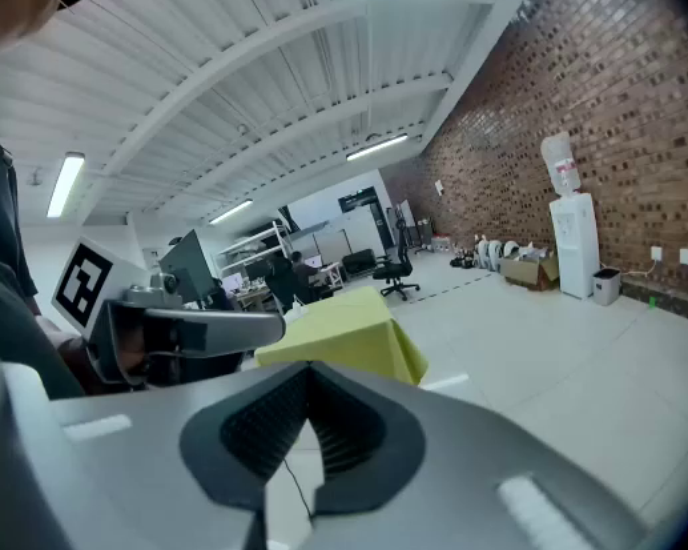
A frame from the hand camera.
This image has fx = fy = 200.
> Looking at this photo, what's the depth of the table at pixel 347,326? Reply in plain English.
Approximately 2.7 ft.
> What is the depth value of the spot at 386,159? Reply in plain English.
Estimated at 13.8 ft.
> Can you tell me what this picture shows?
It shows a tilted wide-angle view of a bright workspace with a brick wall, a water dispenser, an office chair, desks and a table with a yellow-green cloth, seen past gripper jaws in the foreground.
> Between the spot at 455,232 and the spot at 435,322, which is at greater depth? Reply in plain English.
The spot at 455,232 is further.
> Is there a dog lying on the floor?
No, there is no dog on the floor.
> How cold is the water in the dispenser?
I can't tell the water's temperature from a photo.
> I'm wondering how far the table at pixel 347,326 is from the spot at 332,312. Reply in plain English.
They're about 0.8 ft apart.
